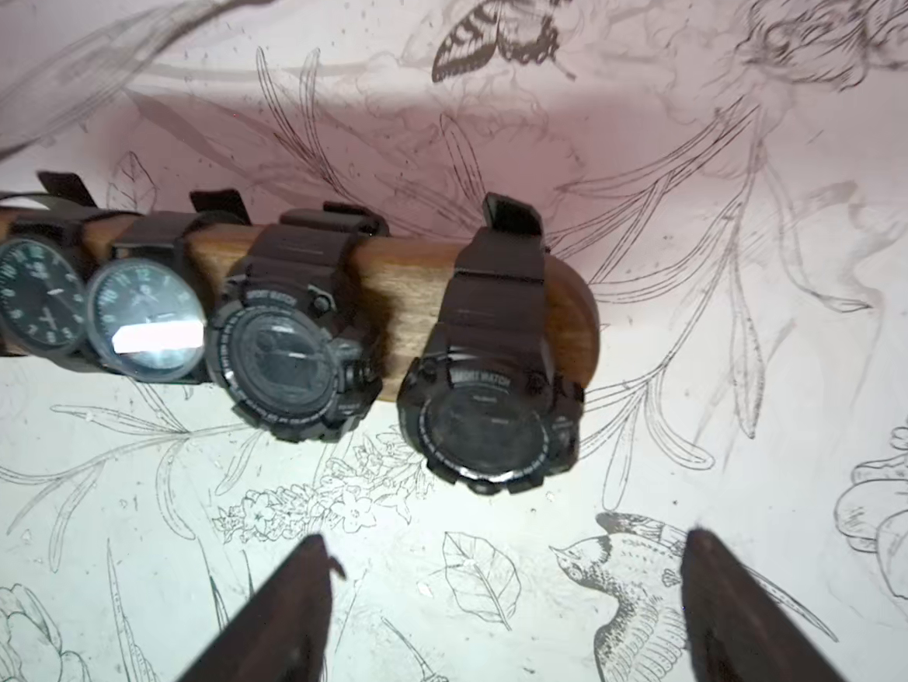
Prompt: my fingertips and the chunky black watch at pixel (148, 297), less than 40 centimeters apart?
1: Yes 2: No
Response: 1

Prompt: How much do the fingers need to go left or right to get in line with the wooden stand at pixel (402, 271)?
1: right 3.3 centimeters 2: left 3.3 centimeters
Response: 2

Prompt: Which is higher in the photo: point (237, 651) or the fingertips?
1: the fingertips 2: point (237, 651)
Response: 1

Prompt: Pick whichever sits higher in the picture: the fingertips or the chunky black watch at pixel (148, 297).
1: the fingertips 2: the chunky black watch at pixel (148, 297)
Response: 2

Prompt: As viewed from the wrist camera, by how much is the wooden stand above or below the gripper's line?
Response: up 1.4 centimeters

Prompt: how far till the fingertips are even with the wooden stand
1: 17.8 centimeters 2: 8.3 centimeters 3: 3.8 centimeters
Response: 2

